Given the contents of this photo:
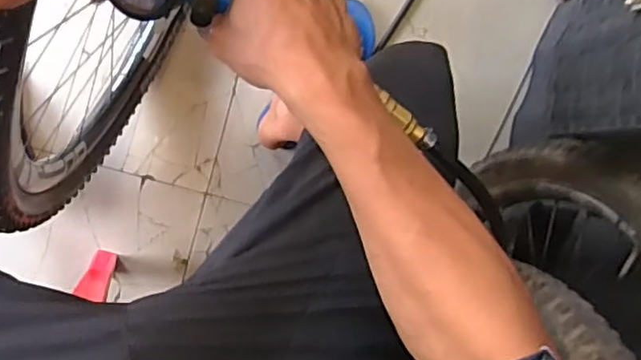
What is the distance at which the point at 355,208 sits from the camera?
1.355ft

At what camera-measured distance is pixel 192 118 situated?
3.326 feet

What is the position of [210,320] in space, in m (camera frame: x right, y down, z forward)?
(-0.089, 0.111, 0.481)

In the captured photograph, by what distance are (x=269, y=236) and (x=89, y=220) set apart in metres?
0.551

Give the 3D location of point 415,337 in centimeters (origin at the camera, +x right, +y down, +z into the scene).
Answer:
(5.7, 10.1, 41.5)

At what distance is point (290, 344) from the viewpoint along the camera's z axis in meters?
0.485

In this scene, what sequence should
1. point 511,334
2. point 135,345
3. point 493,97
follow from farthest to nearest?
point 493,97, point 135,345, point 511,334

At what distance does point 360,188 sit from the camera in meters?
0.404

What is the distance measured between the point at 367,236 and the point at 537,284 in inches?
12.82

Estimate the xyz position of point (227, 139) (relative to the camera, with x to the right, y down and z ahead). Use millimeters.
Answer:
(-161, -68, 1019)

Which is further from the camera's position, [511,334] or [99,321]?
[99,321]

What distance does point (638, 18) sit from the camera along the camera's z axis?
57.3 cm

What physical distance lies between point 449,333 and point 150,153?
71.9cm

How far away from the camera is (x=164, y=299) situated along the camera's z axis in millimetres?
492

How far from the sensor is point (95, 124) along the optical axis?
80.7cm

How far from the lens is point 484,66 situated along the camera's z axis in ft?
3.606

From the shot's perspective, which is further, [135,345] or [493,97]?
[493,97]

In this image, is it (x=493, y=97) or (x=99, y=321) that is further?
(x=493, y=97)

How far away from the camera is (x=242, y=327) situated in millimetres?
483

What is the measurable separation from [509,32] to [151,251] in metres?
0.698

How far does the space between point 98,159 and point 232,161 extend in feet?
0.831

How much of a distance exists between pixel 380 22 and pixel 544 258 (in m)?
0.478

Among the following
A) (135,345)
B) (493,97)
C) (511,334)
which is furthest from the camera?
(493,97)
